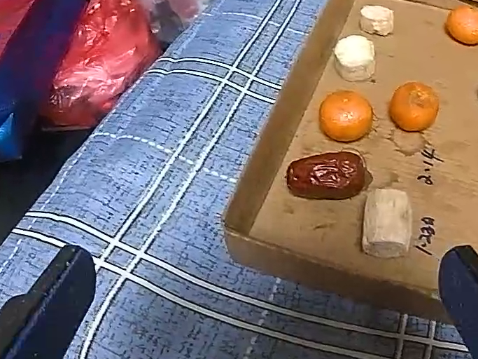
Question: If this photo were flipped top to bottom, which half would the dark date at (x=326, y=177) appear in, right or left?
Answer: right

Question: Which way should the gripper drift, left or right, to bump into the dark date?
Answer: right

